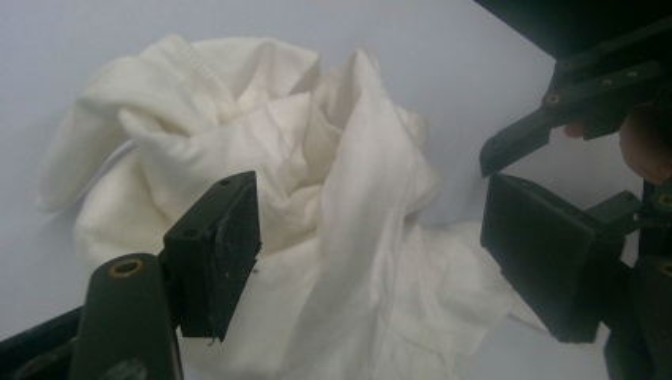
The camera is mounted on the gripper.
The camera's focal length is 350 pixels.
**Tell me which of the spot at pixel x=37, y=271 and the spot at pixel x=496, y=319 is more distant from the lens.**
the spot at pixel x=496, y=319

**Depth to the spot at pixel x=533, y=121, please. No need to be exact.**
~173mm

**What's the camera depth reading for the spot at pixel x=647, y=38? No need to be exact.**
~163mm

**Checking: how far is the spot at pixel x=84, y=37 from the spot at pixel x=484, y=182? No need to be exact.**
~278mm

**Depth reading at the spot at pixel x=84, y=37? No need to be exact.**
~200mm

**Which sits closer to the camera, the spot at pixel x=197, y=244 or the spot at pixel x=484, y=182, in this frame?**
the spot at pixel x=197, y=244

**Find the real distance, not the image one, between the spot at pixel x=37, y=271 and the spot at pixel x=647, y=38. No need to be exact.**
~299mm

